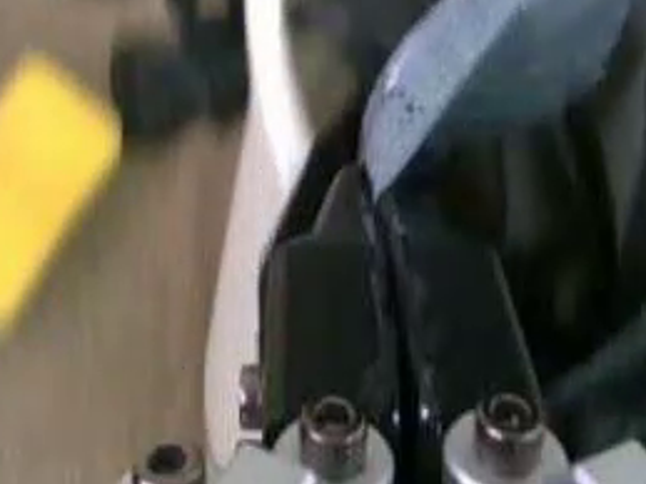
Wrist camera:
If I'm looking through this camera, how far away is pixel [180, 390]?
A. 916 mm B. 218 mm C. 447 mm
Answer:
C
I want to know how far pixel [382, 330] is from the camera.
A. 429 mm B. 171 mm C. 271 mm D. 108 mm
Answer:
D
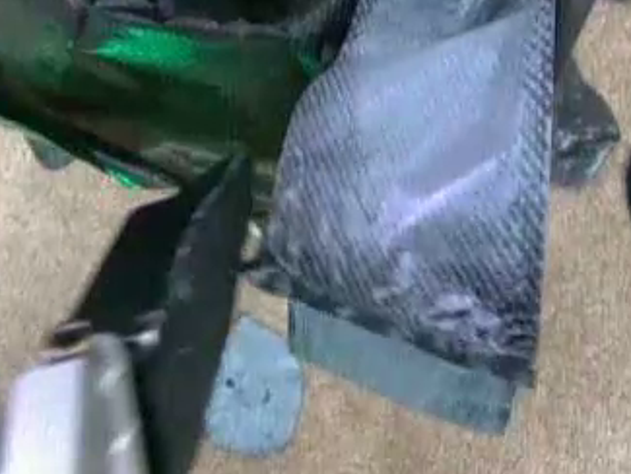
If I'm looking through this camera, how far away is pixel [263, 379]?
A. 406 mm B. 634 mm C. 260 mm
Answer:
A
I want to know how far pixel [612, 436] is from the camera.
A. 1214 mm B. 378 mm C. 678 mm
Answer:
B
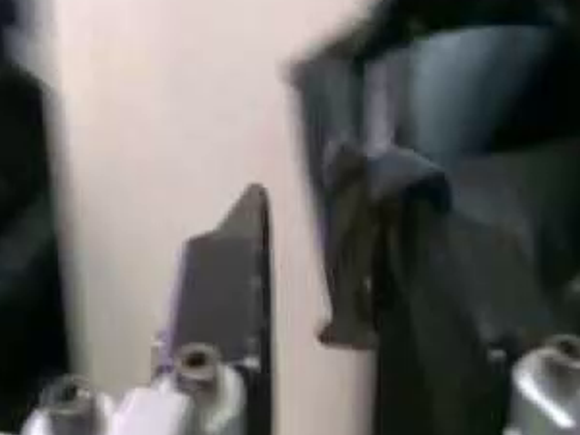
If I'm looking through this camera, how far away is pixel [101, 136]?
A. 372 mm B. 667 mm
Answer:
B
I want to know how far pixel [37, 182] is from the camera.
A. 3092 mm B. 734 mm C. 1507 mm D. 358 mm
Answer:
B
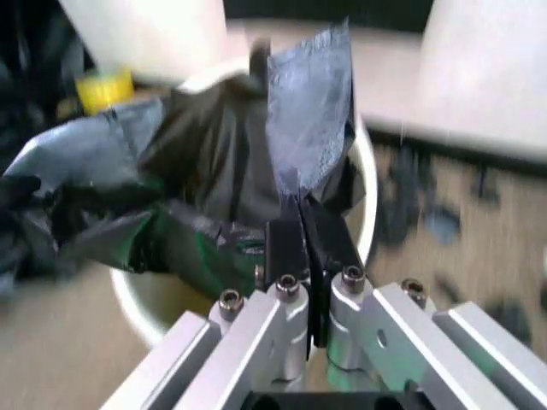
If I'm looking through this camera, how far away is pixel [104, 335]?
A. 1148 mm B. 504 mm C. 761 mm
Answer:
B
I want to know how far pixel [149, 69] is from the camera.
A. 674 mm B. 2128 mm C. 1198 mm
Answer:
A
